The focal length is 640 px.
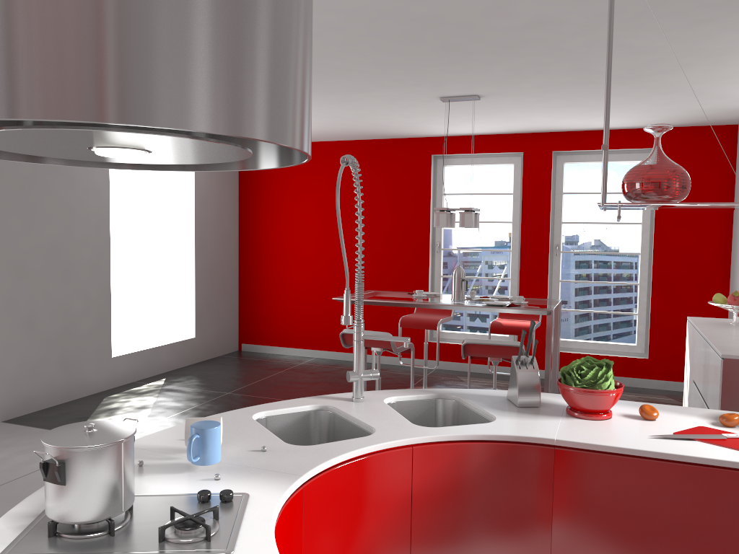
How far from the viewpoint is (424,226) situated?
7.20 m

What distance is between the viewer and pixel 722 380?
356 cm

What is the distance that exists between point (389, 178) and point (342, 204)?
25.6 inches

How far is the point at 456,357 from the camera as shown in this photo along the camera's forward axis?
716 centimetres

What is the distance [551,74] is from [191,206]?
441 centimetres

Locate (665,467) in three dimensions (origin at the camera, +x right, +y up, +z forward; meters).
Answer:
(0.89, -0.57, 1.92)

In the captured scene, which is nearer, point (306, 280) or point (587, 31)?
point (587, 31)

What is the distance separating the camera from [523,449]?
206 cm

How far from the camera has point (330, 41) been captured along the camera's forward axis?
3.62 metres

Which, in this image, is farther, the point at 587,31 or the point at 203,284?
the point at 203,284

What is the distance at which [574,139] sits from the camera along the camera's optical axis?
6578mm

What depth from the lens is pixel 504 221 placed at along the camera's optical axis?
23.0ft

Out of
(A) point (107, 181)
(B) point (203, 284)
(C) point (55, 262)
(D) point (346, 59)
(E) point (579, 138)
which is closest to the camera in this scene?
(D) point (346, 59)

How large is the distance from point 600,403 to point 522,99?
136 inches

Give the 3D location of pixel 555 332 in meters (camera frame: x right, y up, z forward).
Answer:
(1.51, -0.45, 5.19)

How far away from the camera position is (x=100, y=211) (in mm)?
5906

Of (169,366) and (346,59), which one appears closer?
(346,59)

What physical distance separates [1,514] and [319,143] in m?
5.26

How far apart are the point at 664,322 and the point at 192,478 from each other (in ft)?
19.1

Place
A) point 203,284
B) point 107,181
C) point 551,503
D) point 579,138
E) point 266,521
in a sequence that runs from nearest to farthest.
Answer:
point 266,521 → point 551,503 → point 107,181 → point 579,138 → point 203,284

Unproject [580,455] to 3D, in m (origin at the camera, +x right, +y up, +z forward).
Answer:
(0.66, -0.56, 2.00)

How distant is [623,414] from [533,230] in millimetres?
4639

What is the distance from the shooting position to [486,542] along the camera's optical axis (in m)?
2.09
